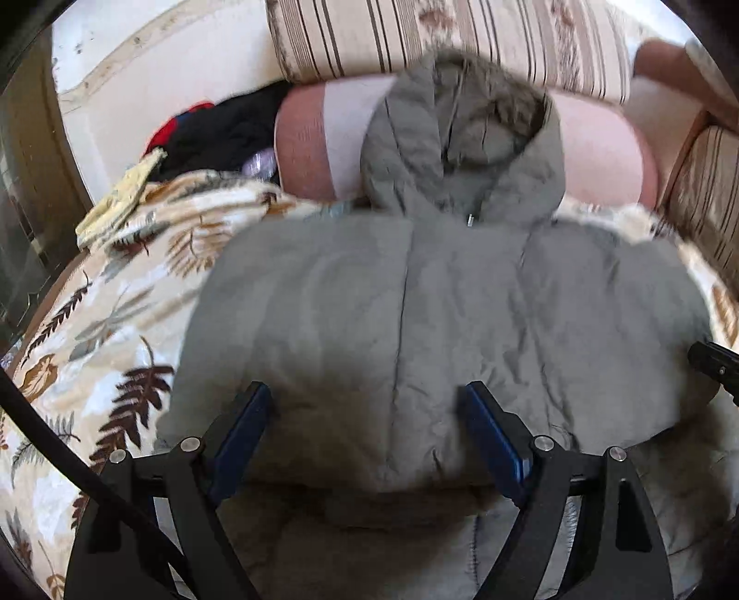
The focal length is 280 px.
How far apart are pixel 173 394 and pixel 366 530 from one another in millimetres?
123

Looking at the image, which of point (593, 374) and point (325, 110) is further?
point (325, 110)

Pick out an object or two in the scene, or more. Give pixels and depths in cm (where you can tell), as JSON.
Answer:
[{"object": "striped back cushion", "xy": [443, 36]}, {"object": "pink bolster", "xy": [605, 157]}, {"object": "leaf-patterned blanket", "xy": [106, 314]}, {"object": "striped armrest", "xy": [706, 194]}, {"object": "grey-green hooded puffer jacket", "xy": [443, 295], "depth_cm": 14.2}, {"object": "yellow cloth", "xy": [125, 194]}]

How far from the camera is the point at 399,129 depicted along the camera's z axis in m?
0.256

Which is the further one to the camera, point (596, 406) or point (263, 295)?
point (263, 295)

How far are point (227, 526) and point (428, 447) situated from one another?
10.9cm

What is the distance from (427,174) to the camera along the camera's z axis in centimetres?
26.9

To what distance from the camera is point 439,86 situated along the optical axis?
0.879 ft

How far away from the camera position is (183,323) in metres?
0.238

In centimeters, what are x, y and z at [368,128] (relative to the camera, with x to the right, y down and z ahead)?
(0.0, -19.9, 26.9)

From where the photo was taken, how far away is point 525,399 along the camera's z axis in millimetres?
105

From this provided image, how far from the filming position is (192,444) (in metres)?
0.066

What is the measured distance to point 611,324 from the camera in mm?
122

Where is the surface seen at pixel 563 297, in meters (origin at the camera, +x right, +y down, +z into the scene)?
(0.114, -0.006, 0.138)

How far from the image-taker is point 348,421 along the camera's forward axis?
0.352 ft

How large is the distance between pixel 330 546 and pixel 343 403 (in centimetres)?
7.2

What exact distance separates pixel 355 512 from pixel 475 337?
9.8 centimetres

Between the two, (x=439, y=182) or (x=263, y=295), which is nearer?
(x=263, y=295)
